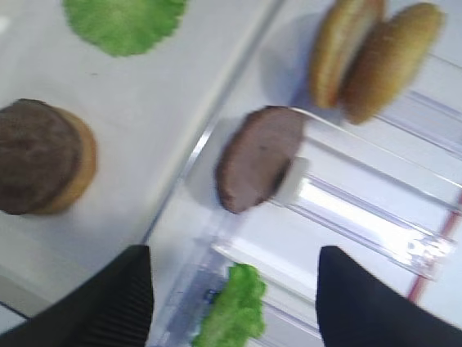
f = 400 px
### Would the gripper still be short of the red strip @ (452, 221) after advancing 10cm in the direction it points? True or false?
True.

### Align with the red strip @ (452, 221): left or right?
right

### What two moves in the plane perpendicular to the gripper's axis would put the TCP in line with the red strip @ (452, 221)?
18.5cm right and 8.8cm down.

